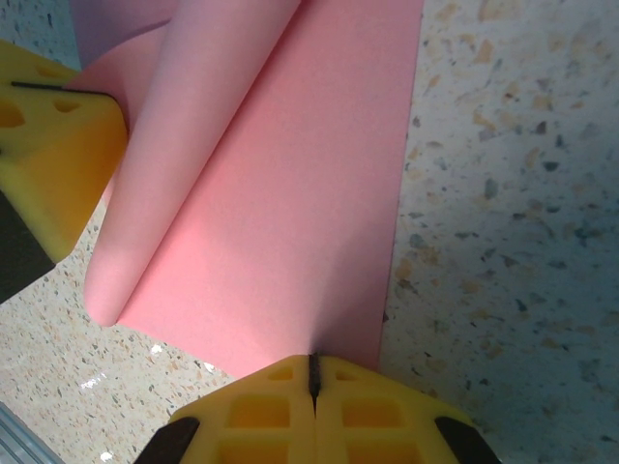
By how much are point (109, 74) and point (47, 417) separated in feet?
0.722

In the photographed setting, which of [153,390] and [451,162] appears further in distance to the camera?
[153,390]

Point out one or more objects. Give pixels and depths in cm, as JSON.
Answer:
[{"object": "sheet", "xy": [290, 213], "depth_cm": 8.4}]

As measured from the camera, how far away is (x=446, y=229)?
0.222 feet

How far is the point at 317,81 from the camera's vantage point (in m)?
0.071

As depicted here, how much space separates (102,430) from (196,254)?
137 millimetres

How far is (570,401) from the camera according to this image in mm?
65

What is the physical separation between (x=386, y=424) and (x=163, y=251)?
0.076m

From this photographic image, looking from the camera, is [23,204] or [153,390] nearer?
[23,204]

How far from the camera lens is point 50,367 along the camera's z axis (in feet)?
0.633

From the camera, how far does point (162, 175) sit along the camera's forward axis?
0.278ft

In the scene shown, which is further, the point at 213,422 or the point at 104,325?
the point at 104,325

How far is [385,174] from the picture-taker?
70 mm

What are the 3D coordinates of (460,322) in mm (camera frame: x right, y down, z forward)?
(28, 16, 71)

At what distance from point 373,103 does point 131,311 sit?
109mm

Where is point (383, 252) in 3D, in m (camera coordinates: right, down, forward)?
(0.014, 0.003, 0.075)

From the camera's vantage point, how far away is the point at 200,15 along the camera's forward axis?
0.064m

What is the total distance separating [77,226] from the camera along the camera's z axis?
3.51 inches
